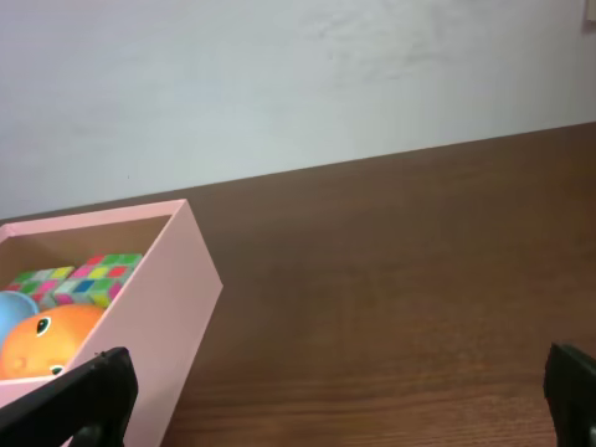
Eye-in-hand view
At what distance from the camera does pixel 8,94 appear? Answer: approx. 59.8cm
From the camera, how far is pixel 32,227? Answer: approx. 39.7cm
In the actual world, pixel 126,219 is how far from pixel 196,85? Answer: approx. 27.4cm
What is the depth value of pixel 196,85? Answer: approx. 57.4cm
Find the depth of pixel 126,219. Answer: approx. 37.8cm
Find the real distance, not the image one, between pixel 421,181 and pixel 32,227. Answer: approx. 43.2cm
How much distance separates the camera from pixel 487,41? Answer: approx. 51.8cm
